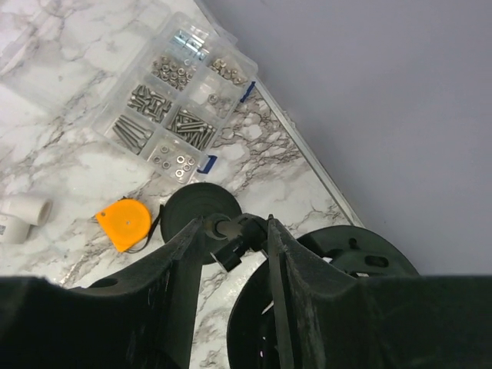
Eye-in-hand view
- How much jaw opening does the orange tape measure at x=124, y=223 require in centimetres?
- around 5.7 centimeters
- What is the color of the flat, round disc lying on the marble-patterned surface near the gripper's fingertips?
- Black
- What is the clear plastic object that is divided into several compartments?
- A hardware organizer box
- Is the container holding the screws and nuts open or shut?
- The container is open, with its transparent lid folded back.
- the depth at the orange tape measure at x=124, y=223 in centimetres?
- around 36.9 centimeters
